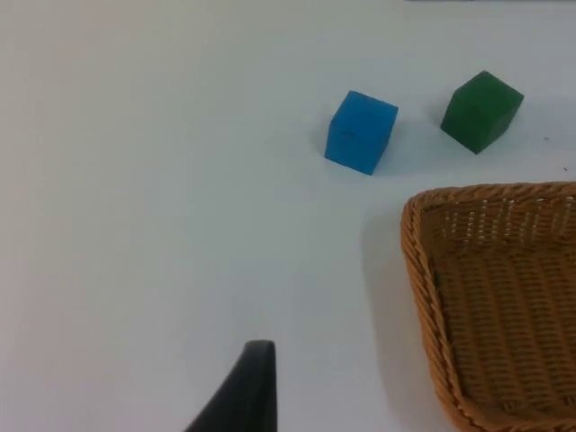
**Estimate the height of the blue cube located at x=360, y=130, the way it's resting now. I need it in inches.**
1.9in.

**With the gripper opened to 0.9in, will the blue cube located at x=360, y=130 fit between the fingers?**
No.

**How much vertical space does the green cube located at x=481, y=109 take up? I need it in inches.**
2.0in.

